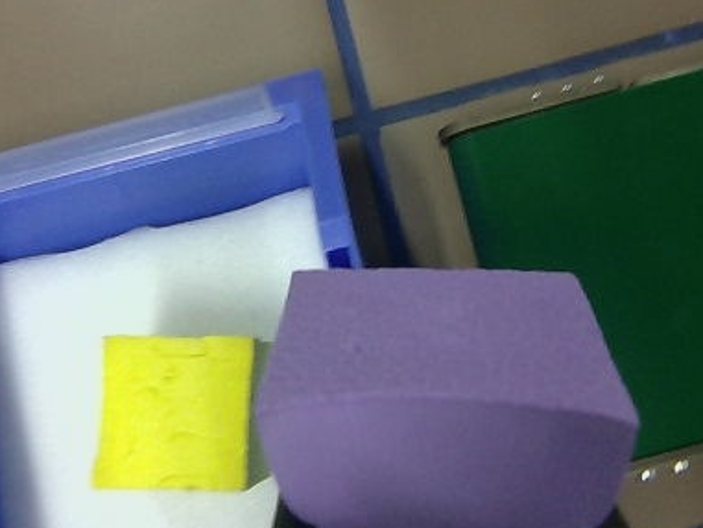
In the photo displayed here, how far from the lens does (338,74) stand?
0.421 m

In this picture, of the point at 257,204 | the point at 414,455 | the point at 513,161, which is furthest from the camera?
the point at 257,204

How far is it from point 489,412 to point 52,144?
29.9 cm

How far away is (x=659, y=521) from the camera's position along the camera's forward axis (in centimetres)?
37.6

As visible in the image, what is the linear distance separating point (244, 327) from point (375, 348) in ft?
0.813

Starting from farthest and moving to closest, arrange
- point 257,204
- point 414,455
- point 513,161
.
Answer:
point 257,204
point 513,161
point 414,455

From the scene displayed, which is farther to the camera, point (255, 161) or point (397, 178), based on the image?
point (397, 178)

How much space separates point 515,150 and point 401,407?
0.792 ft

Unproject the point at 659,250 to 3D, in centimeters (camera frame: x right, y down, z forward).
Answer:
(12.4, -0.6, 34.1)

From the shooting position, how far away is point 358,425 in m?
0.131

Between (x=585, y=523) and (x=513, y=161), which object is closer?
(x=585, y=523)

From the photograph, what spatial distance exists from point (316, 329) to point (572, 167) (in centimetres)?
23.1

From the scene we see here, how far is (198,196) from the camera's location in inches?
15.08

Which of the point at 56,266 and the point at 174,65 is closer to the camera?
the point at 56,266

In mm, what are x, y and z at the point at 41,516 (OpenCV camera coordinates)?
(-129, 105, 366)

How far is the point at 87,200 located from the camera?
36.9 centimetres

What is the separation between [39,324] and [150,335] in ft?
0.162

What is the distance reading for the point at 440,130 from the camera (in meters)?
0.412

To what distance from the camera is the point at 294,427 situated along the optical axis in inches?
5.18

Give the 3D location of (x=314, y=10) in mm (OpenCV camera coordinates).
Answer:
(-19, -128, 426)

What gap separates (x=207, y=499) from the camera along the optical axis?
358mm

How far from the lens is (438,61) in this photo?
1.372 ft

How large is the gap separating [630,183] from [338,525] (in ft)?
0.825
